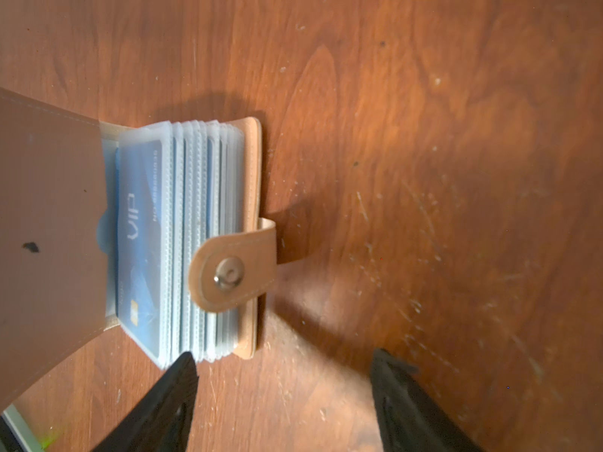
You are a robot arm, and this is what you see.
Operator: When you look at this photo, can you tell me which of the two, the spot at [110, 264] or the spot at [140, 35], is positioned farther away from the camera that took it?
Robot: The farther one is the spot at [140, 35].
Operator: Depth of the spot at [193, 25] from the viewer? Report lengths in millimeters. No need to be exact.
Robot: About 127 millimeters from the camera.
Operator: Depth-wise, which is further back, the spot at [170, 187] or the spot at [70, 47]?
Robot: The spot at [70, 47] is deeper.
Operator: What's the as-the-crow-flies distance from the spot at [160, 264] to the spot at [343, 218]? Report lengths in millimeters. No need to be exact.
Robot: About 73 millimeters.
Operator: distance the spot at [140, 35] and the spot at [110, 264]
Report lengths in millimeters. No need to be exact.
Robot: Looks like 128 millimeters.
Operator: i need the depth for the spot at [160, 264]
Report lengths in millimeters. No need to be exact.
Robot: It's 95 millimeters away.
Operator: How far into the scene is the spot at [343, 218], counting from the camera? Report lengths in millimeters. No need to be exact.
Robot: Approximately 99 millimeters.
